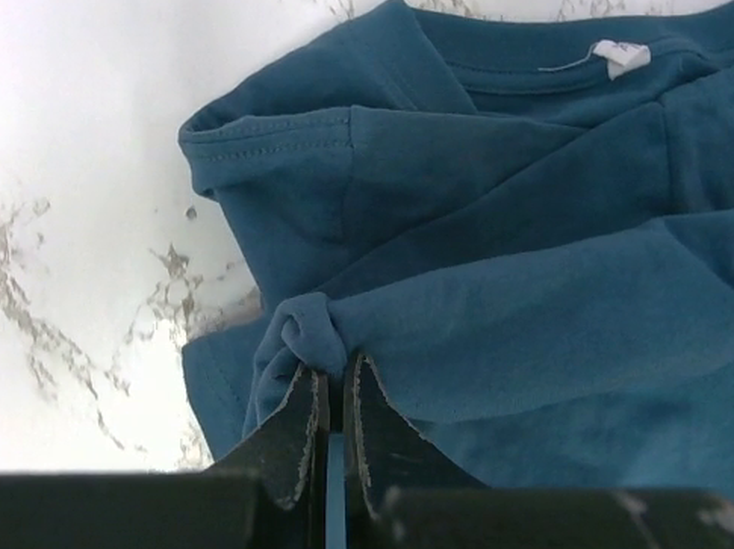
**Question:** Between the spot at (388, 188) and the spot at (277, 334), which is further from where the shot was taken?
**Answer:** The spot at (388, 188)

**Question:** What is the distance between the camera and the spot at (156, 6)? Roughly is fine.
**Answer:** ~0.22 m

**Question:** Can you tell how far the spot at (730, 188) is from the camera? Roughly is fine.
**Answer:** ~0.22 m

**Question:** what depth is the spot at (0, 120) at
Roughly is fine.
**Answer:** ~0.21 m

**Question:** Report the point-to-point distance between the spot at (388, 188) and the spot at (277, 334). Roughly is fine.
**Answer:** ~0.08 m

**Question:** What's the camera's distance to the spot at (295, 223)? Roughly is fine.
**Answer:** ~0.21 m

